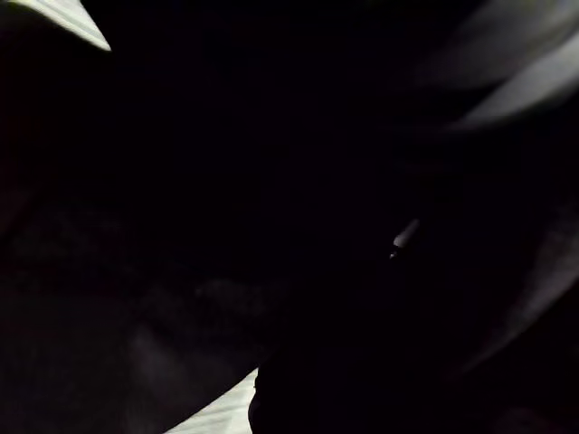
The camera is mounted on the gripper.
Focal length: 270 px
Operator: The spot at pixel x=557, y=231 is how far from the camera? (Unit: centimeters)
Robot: 6.9cm.
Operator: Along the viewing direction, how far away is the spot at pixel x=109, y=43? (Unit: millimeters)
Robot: 77mm.
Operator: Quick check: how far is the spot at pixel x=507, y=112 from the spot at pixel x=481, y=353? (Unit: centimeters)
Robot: 5.0cm.
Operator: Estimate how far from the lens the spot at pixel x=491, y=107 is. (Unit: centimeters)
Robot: 5.0cm.
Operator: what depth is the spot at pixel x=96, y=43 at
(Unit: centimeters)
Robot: 9.4cm.
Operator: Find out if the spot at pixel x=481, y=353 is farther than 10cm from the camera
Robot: No.
